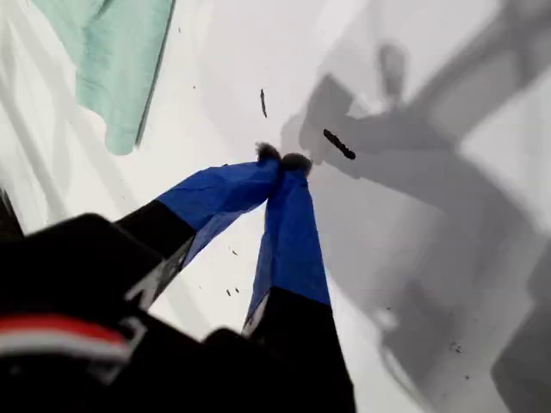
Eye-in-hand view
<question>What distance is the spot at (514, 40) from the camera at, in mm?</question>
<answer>106 millimetres</answer>
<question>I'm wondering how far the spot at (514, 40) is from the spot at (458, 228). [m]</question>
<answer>0.056 metres</answer>
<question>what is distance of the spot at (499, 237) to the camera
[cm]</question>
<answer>12.6 centimetres</answer>
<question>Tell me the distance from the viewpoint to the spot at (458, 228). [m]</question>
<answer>0.134 metres</answer>
